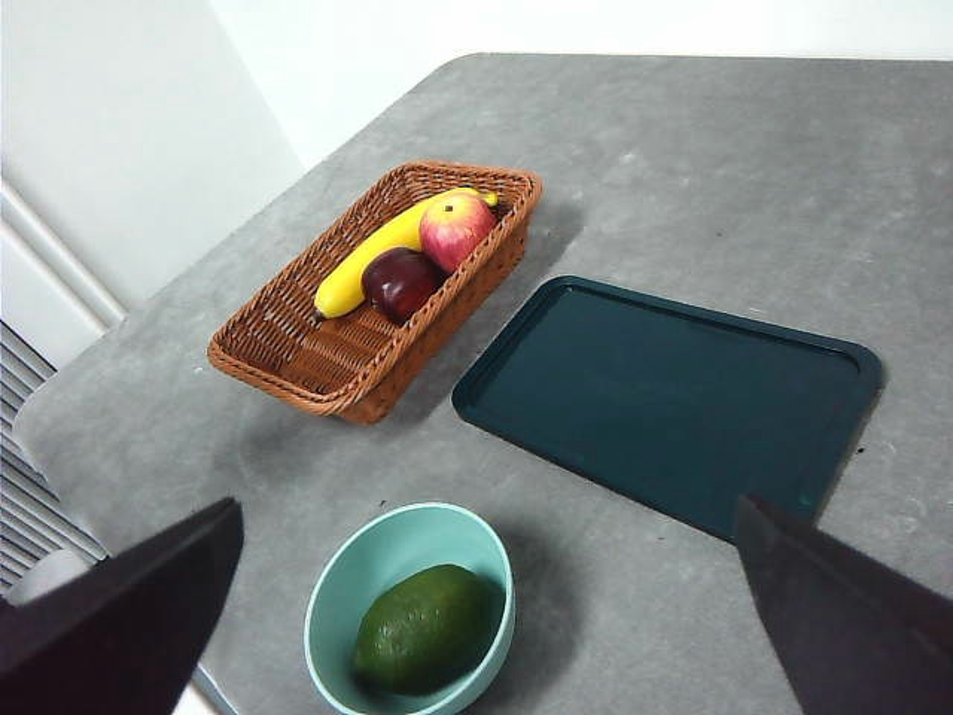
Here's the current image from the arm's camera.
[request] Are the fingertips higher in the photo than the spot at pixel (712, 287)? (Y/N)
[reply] N.
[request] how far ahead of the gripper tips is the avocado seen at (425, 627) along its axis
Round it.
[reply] Something like 18 centimetres.
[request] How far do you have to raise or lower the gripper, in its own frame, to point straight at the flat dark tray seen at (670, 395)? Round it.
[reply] It's 12 centimetres down.
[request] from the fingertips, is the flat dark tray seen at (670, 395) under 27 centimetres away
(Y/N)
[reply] N
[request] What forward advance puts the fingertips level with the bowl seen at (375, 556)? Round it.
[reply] Close to 24 centimetres.
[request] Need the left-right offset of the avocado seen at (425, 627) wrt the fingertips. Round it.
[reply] Looks like 3 centimetres to the left.
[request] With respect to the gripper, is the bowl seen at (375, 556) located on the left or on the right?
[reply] Left, as far as I can tell.
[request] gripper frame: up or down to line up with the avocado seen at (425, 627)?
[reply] It's down.
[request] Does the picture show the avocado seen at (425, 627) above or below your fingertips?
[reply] In the picture, the avocado seen at (425, 627) is below the fingertips.
